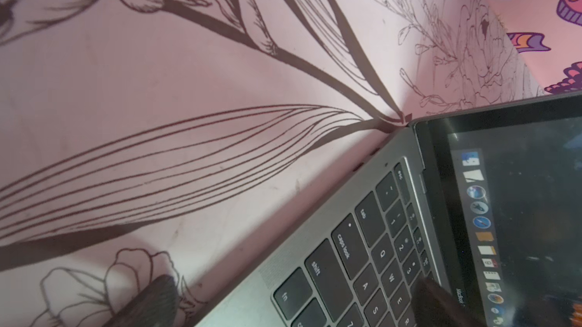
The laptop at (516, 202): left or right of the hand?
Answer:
right
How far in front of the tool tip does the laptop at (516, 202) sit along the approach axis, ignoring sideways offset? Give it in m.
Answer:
0.058
